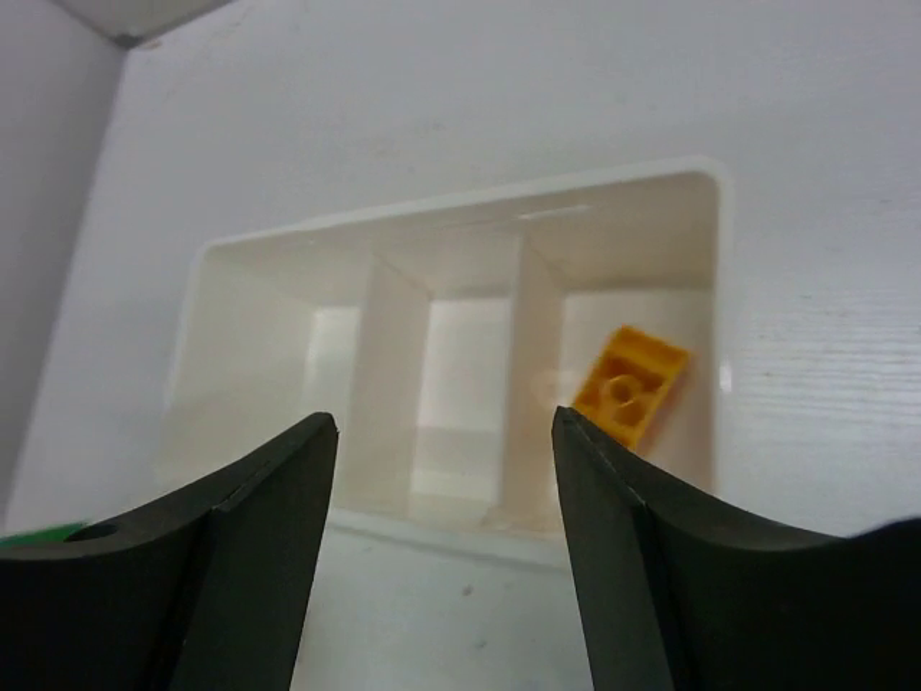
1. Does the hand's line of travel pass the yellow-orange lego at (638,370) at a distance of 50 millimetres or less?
no
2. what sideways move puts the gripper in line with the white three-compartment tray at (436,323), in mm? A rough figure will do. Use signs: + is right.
-10
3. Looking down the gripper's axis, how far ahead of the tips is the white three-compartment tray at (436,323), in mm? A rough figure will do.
155
